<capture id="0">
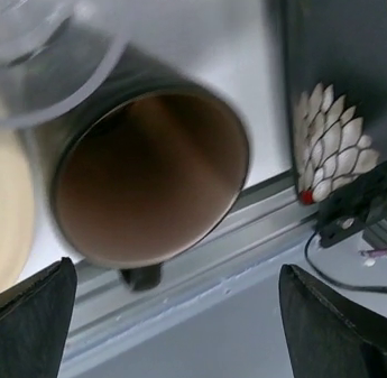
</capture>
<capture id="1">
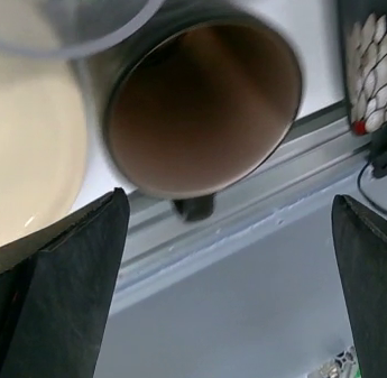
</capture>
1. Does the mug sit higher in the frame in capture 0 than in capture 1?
no
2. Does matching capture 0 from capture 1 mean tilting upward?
yes
